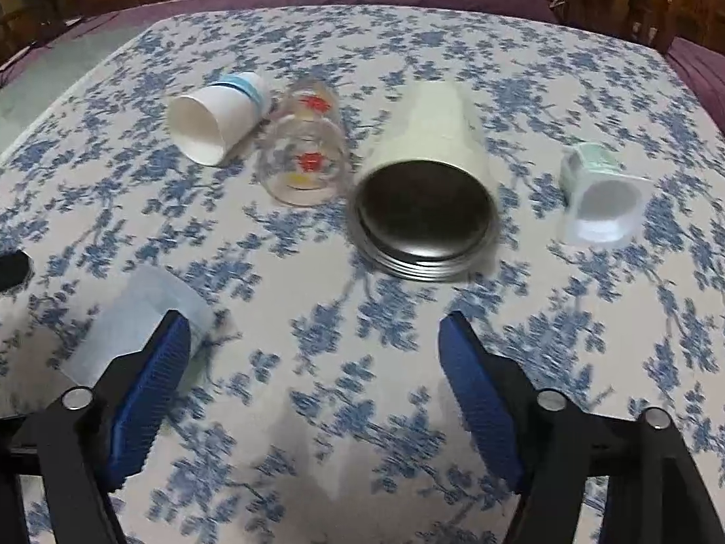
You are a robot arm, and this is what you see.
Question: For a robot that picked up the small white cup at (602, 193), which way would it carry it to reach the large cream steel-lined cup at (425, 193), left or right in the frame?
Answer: Left

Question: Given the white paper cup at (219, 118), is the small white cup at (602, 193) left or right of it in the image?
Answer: Right

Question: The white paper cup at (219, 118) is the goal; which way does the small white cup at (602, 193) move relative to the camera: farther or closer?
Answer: Farther

